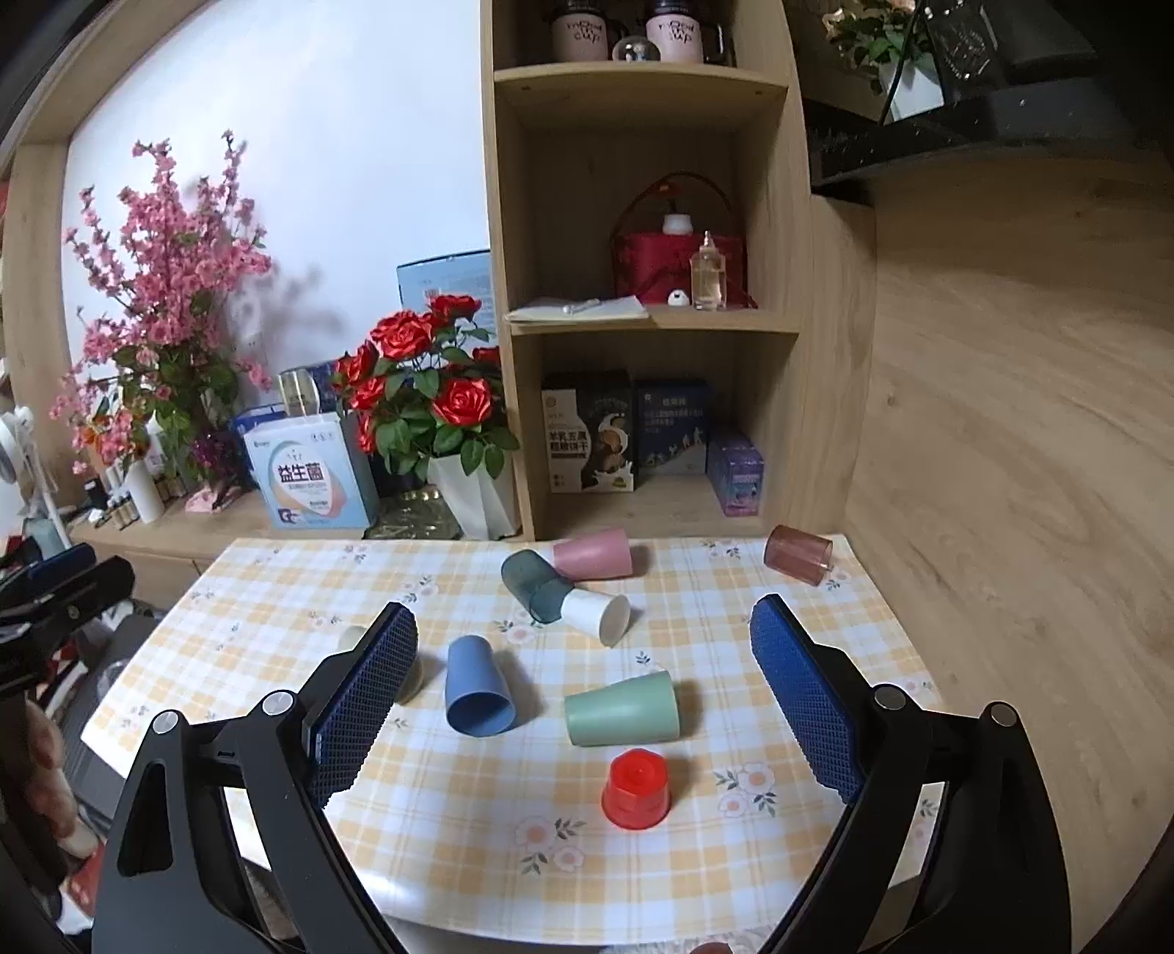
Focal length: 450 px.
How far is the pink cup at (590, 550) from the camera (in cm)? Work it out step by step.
True size ≈ 6.5 cm
Opposite edges: (588, 534), (595, 580)
Size in pixels = √((595 - 588)² + (580 - 534)²) = 47 px
Depth = focal length × true size / size in pixels = 450 × 6.5 / 47 = 62.2 cm
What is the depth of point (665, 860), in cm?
28.9
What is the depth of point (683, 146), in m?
0.701
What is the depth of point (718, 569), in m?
0.657
